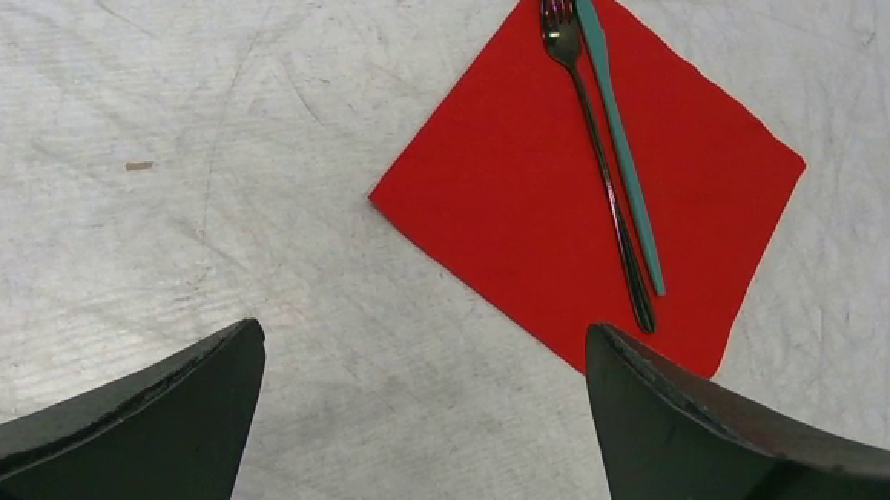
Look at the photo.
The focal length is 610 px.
- I want a half-size crop that excludes the fork handle seen at 642,307. Which half do I discard, left or right?
= right
- Taking leftward in the camera view as positive, is the sideways position of the slim dark utensil seen at 560,23 minus that of the gripper positive or negative?
= negative
